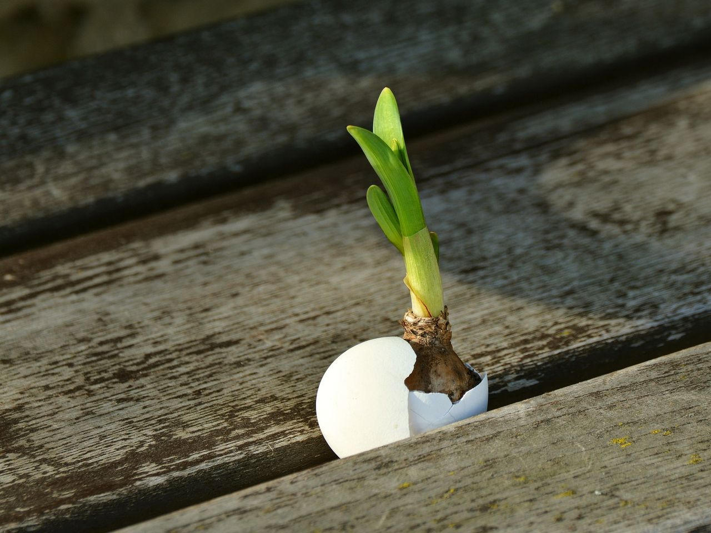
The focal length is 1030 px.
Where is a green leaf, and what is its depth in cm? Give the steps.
Pixel: (392, 180)
Edge pixels: (355, 126), (419, 230)
Apparent size = √((419 - 355)² + (230 - 126)²) = 122 px
Real size ≈ 3.8 cm
Distance = focal length · real size / apparent size = 1030 · 3.8 / 122 = 32.1 cm
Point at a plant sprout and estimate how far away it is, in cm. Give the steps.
Pixel: (414, 254)
Edge pixels: (382, 91), (452, 401)
Apparent size = √((452 - 382)² + (401 - 91)²) = 318 px
Real size ≈ 10.2 cm
Distance = focal length · real size / apparent size = 1030 · 10.2 / 318 = 33.0 cm
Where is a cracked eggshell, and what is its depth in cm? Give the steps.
Pixel: (382, 398)
Edge pixels: (315, 400), (487, 395)
Apparent size = √((487 - 315)² + (400 - 395)²) = 172 px
Real size ≈ 5.6 cm
Distance = focal length · real size / apparent size = 1030 · 5.6 / 172 = 33.5 cm
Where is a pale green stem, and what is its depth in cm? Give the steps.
Pixel: (423, 274)
Edge pixels: (416, 233), (430, 315)
Apparent size = √((430 - 416)² + (315 - 233)²) = 83 px
Real size ≈ 2.7 cm
Distance = focal length · real size / apparent size = 1030 · 2.7 / 83 = 33.5 cm
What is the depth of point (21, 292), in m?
0.443
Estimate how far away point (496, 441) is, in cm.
32.7
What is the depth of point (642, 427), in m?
0.327
